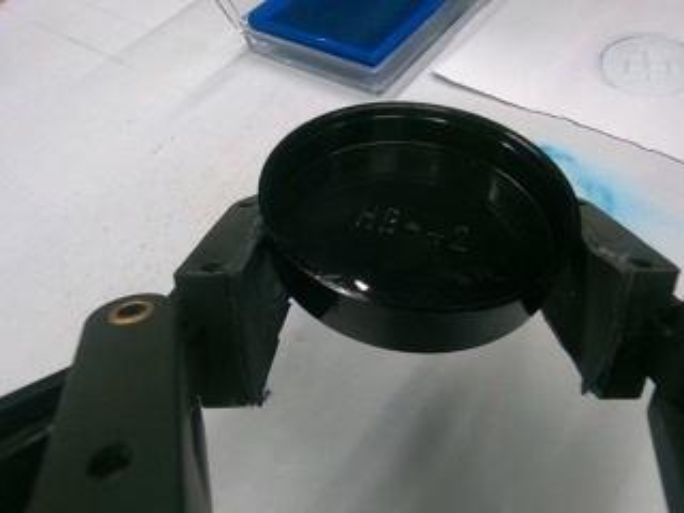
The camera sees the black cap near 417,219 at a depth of 8.9 centimetres.
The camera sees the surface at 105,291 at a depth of 17.5 centimetres.
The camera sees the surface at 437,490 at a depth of 11.5 centimetres.
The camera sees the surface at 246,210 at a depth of 9.2 centimetres.
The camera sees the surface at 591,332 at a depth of 7.3 centimetres.
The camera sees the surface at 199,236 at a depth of 18.1 centimetres.
